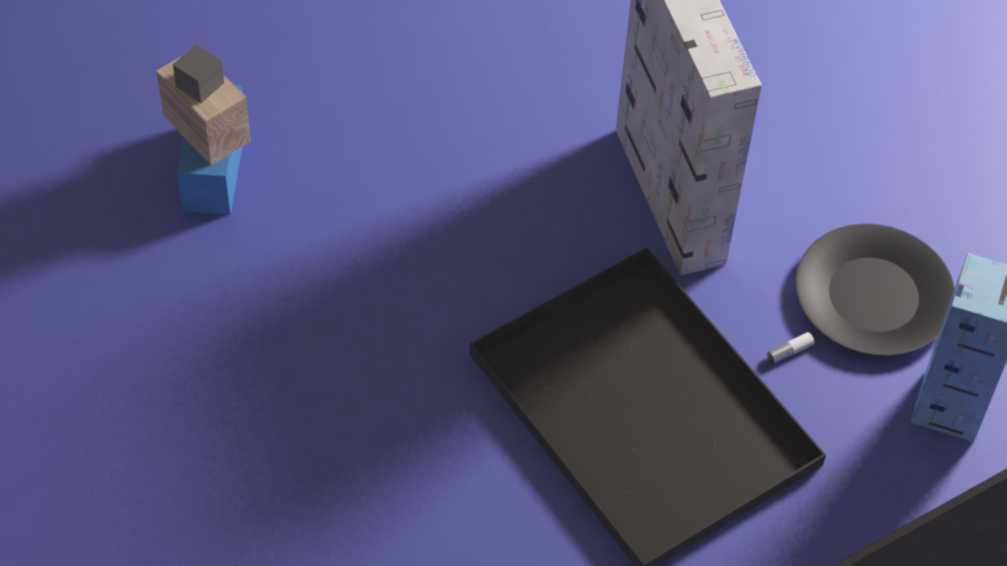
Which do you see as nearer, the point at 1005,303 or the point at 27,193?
the point at 1005,303

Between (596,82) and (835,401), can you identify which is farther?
(596,82)

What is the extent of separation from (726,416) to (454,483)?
0.289 meters

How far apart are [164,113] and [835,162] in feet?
2.423

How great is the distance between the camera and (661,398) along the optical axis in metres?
2.245

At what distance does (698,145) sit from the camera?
2.166m

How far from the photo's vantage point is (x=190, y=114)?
2281 mm

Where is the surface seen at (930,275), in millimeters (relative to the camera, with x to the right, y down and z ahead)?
(455, -8, 2334)

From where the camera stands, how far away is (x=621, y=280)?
2.328 m

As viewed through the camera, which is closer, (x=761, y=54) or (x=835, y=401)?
(x=835, y=401)

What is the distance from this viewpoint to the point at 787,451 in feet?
7.263

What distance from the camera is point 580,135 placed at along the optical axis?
2443mm

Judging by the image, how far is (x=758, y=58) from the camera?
2.516 m

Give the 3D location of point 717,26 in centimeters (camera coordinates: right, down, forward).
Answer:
(20.9, -25.2, 214.5)

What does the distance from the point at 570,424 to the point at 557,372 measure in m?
0.064

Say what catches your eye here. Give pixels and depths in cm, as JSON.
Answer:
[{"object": "block", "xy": [198, 73], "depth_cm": 224.6}, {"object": "plate", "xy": [874, 288], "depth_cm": 233.1}]

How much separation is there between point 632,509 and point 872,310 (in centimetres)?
35.8

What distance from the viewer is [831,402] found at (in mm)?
2253
